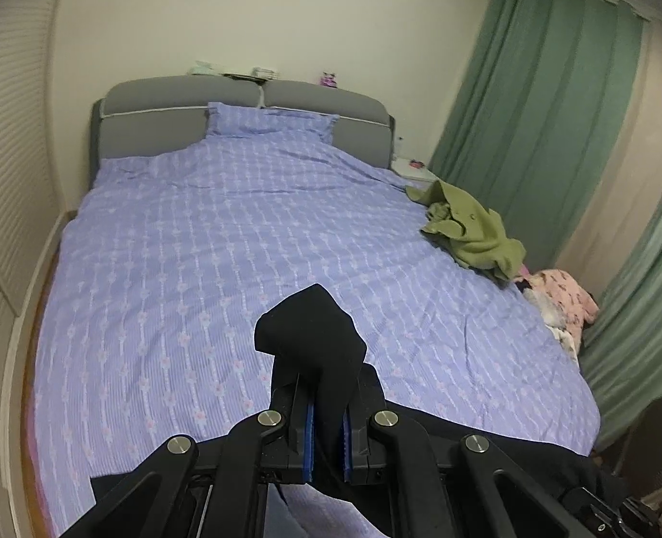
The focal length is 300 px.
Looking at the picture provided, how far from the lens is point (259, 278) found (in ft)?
2.556

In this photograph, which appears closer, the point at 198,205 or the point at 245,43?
the point at 198,205

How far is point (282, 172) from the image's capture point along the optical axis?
1235 mm

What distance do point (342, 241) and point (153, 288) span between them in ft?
2.029

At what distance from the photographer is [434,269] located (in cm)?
105.1

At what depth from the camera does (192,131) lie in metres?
1.274

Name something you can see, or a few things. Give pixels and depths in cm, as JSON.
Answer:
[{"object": "bed", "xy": [235, 248], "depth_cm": 84.7}, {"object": "grey headboard", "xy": [148, 123], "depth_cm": 116.3}]

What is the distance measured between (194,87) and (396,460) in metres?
1.732

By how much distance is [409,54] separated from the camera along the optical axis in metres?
1.718

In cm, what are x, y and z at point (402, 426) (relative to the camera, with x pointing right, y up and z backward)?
(2.0, -4.3, -7.2)

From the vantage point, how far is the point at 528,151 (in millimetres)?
1576

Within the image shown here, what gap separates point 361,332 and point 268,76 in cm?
161.7

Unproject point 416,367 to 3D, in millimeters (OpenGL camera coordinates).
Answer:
(216, -245, -693)

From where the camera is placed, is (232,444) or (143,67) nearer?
(232,444)

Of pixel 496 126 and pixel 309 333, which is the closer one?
pixel 309 333

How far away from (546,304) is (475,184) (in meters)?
1.209

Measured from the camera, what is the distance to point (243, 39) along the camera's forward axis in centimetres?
131.8

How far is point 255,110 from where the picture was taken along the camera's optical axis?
137.3 centimetres
